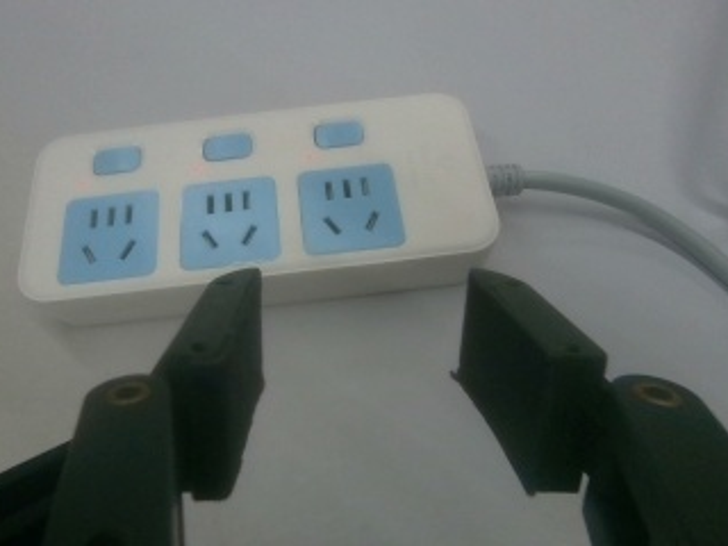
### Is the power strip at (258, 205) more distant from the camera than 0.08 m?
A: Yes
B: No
A

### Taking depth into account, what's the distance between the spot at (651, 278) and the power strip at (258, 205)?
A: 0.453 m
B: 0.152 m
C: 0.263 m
B

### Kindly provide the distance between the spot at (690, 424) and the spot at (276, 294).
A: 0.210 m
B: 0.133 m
B

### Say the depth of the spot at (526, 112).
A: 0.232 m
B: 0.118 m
A

